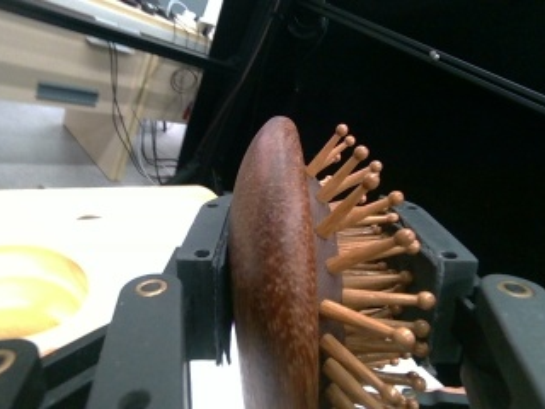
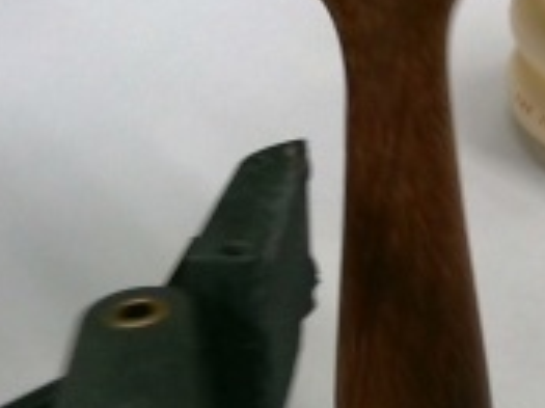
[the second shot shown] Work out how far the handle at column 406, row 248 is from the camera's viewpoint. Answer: ~0.090 m
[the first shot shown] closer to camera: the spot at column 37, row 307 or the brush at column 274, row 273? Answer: The brush at column 274, row 273
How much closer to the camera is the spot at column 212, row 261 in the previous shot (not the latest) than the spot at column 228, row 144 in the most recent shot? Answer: 0.229 m
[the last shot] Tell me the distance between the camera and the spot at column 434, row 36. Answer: ~0.086 m
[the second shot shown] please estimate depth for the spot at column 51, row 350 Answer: ~0.245 m
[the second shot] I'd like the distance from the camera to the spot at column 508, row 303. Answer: ~0.222 m
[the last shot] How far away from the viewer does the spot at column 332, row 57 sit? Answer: ~0.349 m
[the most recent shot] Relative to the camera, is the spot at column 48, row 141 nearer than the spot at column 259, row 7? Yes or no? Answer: Yes
